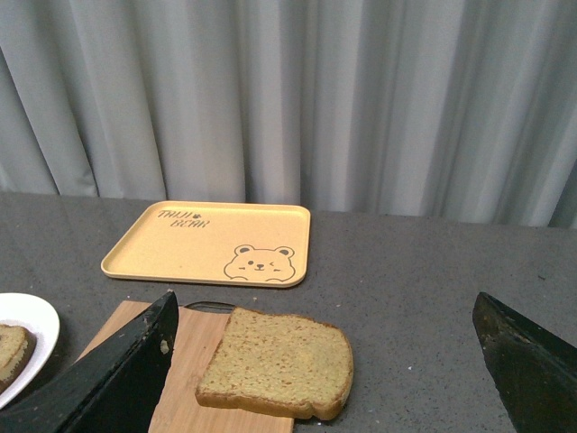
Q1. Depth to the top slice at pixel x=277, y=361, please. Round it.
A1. about 0.37 m

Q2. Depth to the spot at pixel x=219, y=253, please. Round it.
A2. about 0.59 m

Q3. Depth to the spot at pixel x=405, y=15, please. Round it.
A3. about 0.56 m

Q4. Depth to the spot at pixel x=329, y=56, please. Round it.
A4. about 0.60 m

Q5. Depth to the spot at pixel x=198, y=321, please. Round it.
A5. about 0.44 m

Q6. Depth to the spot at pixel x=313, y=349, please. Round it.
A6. about 0.38 m

